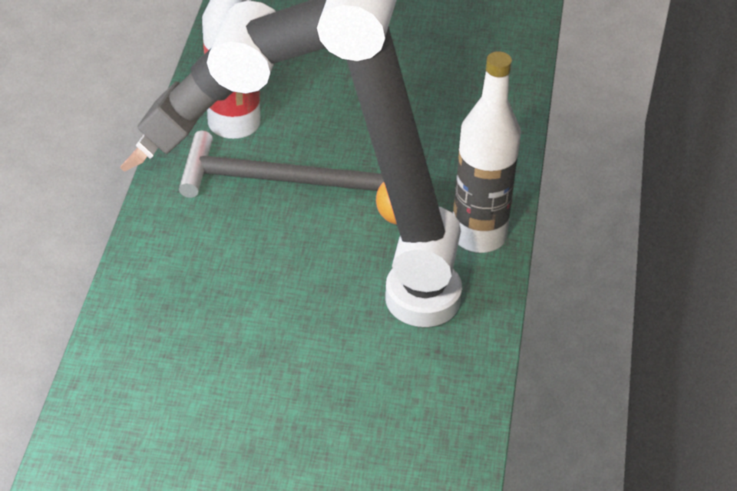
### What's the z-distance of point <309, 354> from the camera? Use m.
Looks like 2.00 m.

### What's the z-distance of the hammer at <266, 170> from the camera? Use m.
Looks like 2.20 m.

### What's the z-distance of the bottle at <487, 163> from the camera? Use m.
Looks like 2.02 m.

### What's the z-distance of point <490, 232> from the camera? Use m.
Looks like 2.11 m.

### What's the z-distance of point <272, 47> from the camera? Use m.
Looks like 1.82 m.

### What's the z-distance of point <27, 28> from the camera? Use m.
Looks like 3.64 m.

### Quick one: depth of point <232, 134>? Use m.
I'd say 2.28 m.

